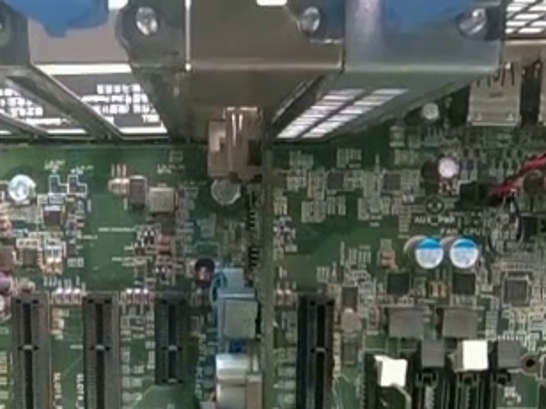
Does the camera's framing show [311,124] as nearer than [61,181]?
Yes

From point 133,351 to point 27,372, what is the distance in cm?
3.2

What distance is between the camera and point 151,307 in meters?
0.198

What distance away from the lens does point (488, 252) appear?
8.13 inches

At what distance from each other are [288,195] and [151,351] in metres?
0.060

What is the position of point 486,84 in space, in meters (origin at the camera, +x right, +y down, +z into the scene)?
(0.054, -0.030, 0.190)

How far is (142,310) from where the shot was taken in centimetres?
19.7

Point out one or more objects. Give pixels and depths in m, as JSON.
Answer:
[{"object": "metal bracket plate", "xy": [227, 54], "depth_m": 0.092}]

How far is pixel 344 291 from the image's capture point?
0.203 meters

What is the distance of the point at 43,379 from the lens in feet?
0.635

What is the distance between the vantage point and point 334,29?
92 mm

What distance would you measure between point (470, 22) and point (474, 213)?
0.120 meters

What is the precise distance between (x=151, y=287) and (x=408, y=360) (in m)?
0.075

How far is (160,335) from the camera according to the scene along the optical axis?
7.70 inches

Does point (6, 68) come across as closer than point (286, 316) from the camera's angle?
Yes

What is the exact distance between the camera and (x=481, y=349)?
0.618 feet

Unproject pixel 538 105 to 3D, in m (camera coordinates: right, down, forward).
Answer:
(0.067, -0.025, 0.192)

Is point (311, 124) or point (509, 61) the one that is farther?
point (509, 61)
